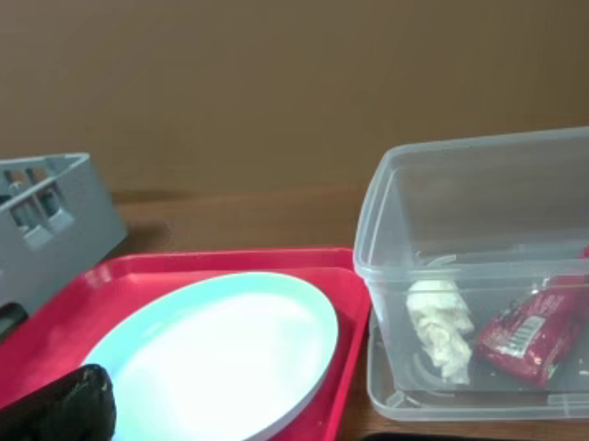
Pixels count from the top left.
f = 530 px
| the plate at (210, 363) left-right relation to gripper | Left |
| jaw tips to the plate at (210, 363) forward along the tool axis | 23 cm |
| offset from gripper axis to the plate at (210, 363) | Left: 12 cm / down: 20 cm |
